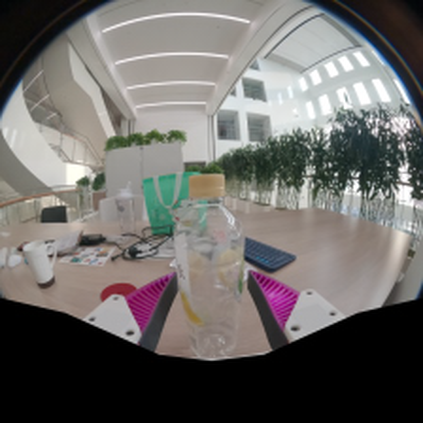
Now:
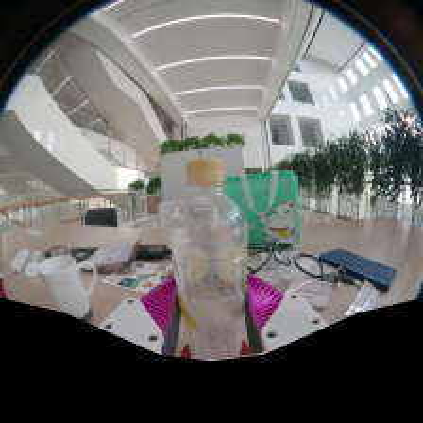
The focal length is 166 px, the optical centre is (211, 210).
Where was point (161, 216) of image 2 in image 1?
[102, 211]
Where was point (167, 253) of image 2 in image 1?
[102, 240]
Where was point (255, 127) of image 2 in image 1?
[203, 122]
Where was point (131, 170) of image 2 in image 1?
[79, 166]
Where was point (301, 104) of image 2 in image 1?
[252, 101]
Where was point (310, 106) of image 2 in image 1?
[262, 103]
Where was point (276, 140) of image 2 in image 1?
[223, 135]
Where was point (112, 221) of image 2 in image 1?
[63, 219]
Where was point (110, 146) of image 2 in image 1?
[62, 142]
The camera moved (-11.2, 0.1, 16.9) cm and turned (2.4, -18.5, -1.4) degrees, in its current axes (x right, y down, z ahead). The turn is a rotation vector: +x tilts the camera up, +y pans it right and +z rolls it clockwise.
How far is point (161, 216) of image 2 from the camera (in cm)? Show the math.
In image 1: (102, 211)
Lens distortion: too large to triangulate
Depth ≈ 104.2 cm
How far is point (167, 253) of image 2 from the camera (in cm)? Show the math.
In image 1: (102, 240)
Lens distortion: too large to triangulate
Depth ≈ 51.3 cm
